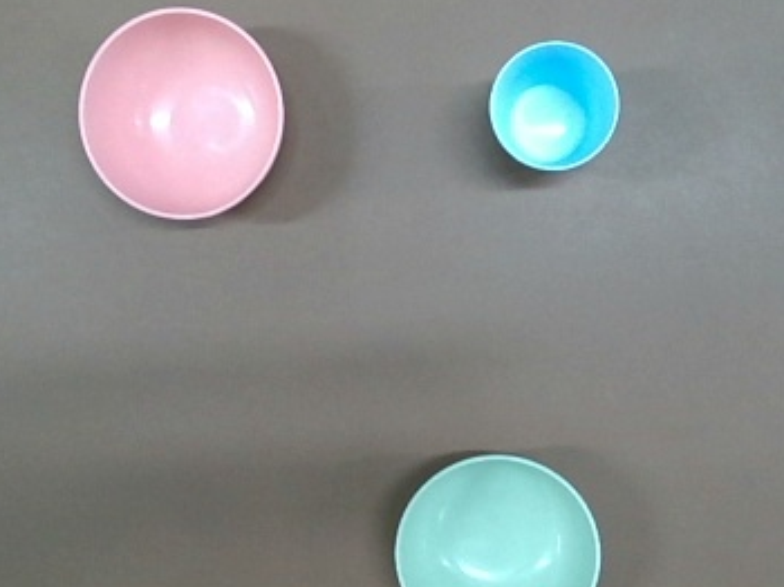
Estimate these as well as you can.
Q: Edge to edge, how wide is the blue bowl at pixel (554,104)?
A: 0.082m
